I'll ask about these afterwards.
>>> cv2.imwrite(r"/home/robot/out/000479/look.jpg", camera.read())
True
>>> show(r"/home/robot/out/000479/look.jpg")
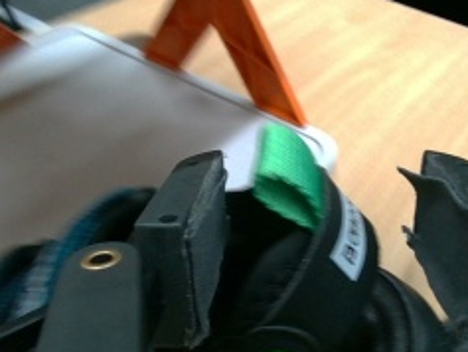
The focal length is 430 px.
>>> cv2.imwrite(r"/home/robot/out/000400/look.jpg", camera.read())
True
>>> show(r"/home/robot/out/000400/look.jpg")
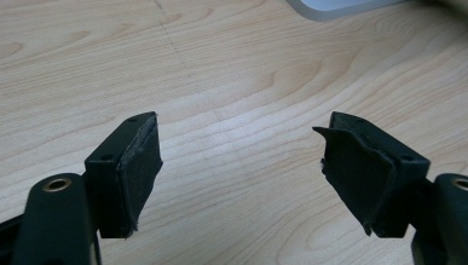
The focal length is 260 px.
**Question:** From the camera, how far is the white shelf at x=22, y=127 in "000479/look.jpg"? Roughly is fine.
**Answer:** 29 cm

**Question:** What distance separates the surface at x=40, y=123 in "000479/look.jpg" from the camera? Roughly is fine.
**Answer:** 29 cm

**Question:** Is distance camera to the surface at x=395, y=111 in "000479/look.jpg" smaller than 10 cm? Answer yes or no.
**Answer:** no

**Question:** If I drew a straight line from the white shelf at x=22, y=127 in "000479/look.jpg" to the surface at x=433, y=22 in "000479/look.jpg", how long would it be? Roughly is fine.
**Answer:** 38 cm

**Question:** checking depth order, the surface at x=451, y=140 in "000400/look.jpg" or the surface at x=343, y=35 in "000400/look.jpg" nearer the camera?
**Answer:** the surface at x=451, y=140 in "000400/look.jpg"

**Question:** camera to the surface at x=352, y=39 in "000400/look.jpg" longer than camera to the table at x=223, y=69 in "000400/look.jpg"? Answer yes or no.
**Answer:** yes

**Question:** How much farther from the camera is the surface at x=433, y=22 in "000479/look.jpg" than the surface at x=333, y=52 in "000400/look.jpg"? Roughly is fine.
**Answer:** 17 cm

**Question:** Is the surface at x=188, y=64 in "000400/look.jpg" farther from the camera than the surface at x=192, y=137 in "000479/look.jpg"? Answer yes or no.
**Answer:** no

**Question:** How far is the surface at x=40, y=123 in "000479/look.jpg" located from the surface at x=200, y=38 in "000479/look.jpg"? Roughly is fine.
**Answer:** 12 cm

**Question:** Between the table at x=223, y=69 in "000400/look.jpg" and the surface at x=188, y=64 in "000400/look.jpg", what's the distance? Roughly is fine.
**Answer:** 3 cm

